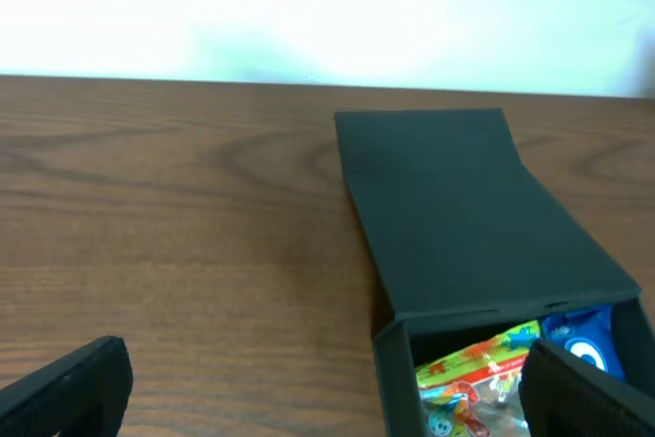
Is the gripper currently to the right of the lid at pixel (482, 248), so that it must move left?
No.

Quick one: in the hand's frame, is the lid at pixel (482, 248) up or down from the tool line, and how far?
Down: 11.4 centimetres.

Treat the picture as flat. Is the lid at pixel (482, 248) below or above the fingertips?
Above.

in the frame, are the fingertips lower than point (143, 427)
No.

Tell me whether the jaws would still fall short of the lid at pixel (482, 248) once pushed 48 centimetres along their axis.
No.

